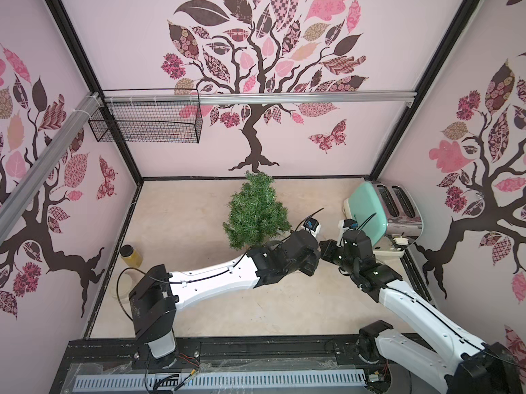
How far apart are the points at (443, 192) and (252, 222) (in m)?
0.67
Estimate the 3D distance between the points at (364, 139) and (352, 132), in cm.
8.0
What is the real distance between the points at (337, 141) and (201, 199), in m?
0.69
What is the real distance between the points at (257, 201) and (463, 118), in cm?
69.5
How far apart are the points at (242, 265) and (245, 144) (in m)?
0.73
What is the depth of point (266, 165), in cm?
124.8
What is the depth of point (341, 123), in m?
1.08
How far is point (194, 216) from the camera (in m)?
1.09
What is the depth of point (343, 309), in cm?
84.2
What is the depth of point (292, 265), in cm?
59.4
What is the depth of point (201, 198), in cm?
117.0
